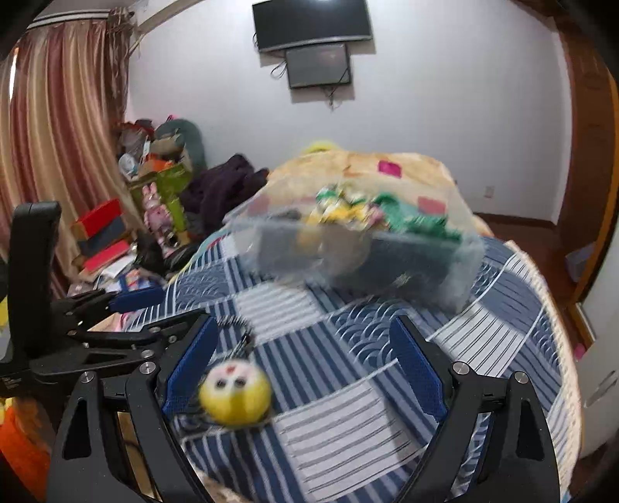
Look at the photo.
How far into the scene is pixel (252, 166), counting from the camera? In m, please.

That's 0.910 metres.

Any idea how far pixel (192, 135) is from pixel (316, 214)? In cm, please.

That's roughly 175.0 centimetres.

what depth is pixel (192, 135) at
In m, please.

1.486 metres or so.

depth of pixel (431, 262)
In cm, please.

Its depth is about 18.0 centimetres.

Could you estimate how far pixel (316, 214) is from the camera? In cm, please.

21.4 centimetres.

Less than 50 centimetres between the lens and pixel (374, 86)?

nope

